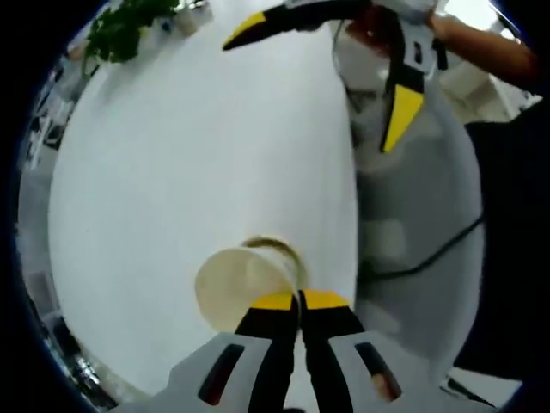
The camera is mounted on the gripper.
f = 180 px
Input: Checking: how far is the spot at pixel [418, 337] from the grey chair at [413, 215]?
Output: approx. 17.9 cm
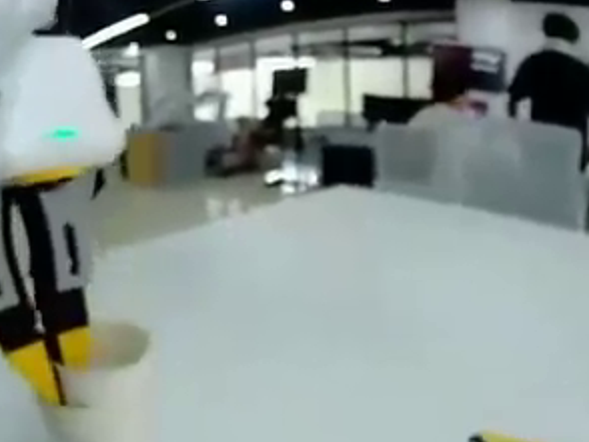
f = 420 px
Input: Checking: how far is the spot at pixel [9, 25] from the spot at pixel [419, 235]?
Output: approx. 84.7 cm
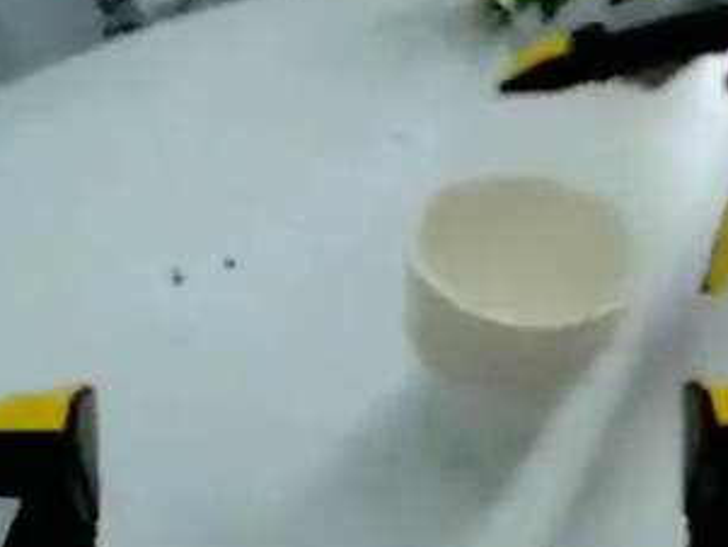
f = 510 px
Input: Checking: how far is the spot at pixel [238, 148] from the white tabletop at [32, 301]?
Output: approx. 22.1 cm
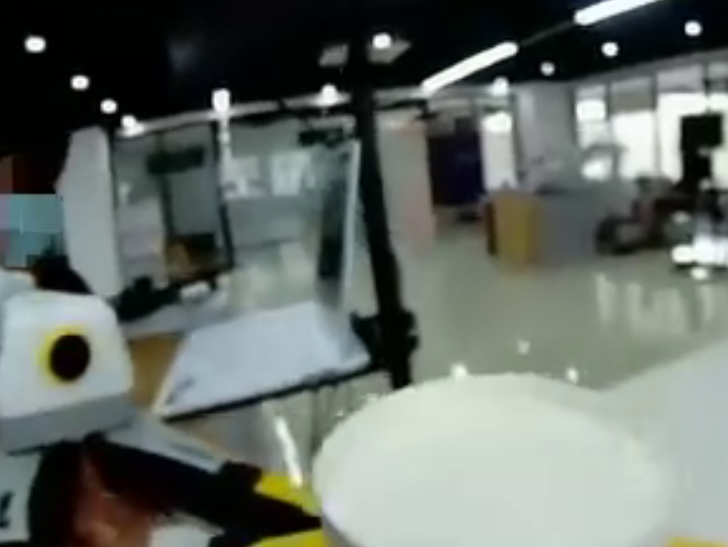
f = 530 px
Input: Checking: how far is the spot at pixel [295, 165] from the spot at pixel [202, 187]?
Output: approx. 126.0 cm
